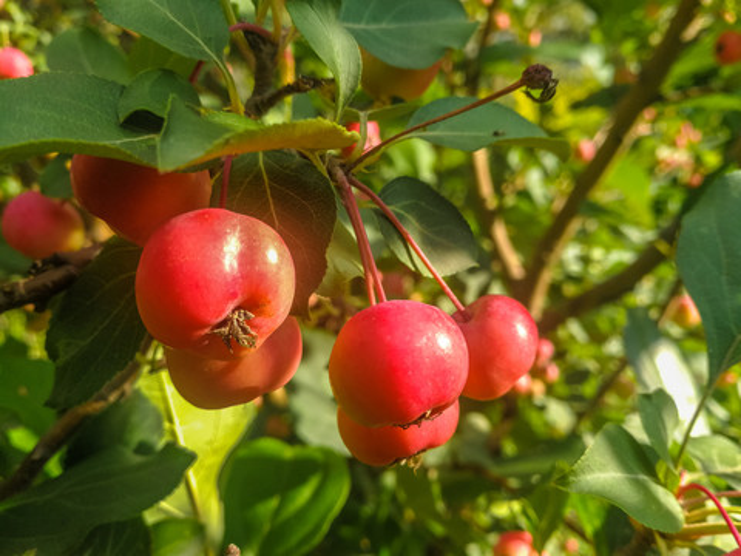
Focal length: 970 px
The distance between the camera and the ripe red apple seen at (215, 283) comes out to 0.182 meters.
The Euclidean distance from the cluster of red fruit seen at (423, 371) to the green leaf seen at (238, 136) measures 0.061 meters.
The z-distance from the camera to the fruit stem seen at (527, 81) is 0.210 meters.
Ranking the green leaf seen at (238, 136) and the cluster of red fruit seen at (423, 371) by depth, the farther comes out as the cluster of red fruit.
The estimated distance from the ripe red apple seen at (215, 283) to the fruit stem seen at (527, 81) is 0.082 meters.
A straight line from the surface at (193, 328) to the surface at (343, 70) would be 0.072 meters long.
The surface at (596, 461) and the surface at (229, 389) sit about 0.086 meters from each other.
